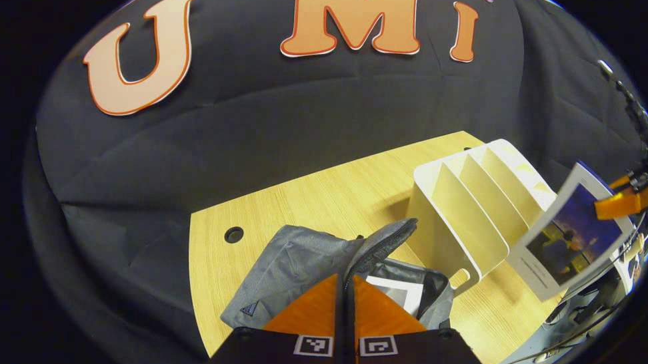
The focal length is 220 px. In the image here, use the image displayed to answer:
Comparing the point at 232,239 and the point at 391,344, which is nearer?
the point at 391,344

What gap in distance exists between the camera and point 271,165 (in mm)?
579

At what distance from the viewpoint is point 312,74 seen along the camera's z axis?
0.427m

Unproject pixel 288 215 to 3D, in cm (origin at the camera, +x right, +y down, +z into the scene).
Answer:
(-9.6, 10.0, 55.5)

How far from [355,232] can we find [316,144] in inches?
11.48

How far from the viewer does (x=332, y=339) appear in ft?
0.205

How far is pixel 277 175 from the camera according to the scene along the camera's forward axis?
0.614 meters

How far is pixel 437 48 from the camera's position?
453 millimetres

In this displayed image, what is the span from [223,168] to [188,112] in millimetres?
199

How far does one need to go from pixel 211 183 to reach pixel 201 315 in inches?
15.36

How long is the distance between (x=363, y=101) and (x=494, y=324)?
695mm

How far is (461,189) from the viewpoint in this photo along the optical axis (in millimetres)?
336

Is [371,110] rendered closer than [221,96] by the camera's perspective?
No

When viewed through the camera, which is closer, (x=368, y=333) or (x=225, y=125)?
(x=368, y=333)

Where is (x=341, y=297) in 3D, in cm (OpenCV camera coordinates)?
(0.9, 7.4, 10.4)

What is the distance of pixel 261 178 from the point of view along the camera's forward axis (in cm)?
59.7

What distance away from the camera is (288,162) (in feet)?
1.954

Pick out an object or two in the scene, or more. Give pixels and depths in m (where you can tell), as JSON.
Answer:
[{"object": "white-edged book", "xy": [401, 294]}, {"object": "open schoolbag", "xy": [288, 267], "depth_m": 0.399}, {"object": "bookshelf", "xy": [468, 214], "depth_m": 0.333}, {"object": "picture-covered book", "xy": [571, 234]}]
